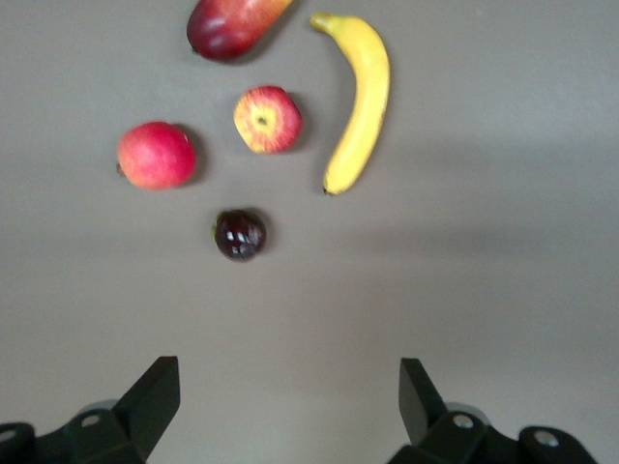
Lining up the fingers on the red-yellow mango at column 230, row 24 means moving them 7.0 centimeters left and 25.0 centimeters up.
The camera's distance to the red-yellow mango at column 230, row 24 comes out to 36.2 centimeters.
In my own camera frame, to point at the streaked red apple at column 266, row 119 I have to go up.
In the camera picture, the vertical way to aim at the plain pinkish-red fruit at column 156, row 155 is up.
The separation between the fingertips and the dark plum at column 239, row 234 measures 27.4 centimeters.
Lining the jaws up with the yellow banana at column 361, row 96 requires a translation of 6.0 centimeters right and 18.7 centimeters up.
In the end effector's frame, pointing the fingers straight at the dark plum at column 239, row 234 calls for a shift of 7.2 centimeters left and 4.1 centimeters up.
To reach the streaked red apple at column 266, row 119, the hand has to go left.
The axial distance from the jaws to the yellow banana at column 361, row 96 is 24.0 centimeters.
